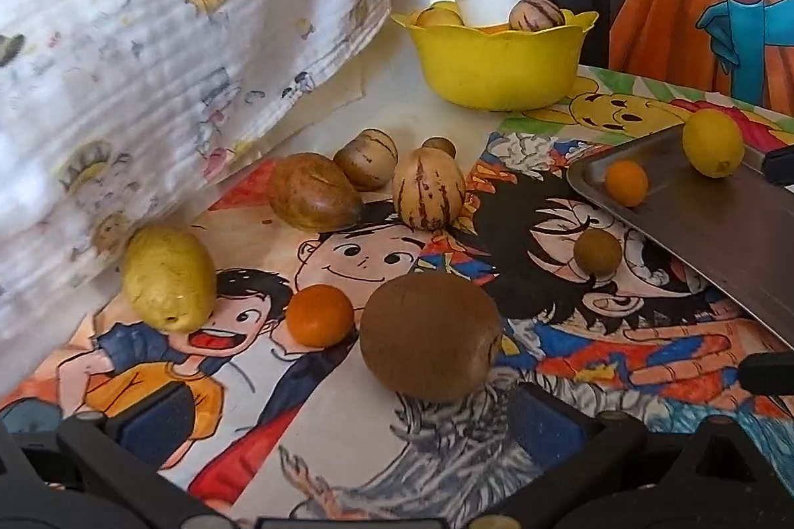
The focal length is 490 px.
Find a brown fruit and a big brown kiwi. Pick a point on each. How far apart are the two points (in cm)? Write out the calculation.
Brown fruit: at (314, 192), depth ≈ 30.9 cm
Big brown kiwi: at (430, 336), depth ≈ 19.3 cm
Gap across the image ≈ 9.2 cm
Depth gap = 30.9 − 19.3 = 11.6 cm
Distance = √(gap across the image² + depth gap²) = √(9.2² + 11.6²) = 14.8 cm
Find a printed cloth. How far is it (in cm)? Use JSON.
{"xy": [83, 7], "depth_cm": 18.1}
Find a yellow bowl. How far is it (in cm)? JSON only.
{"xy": [493, 63], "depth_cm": 41.8}
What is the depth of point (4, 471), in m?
0.067
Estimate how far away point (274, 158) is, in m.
0.403
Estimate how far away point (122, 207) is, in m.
0.251
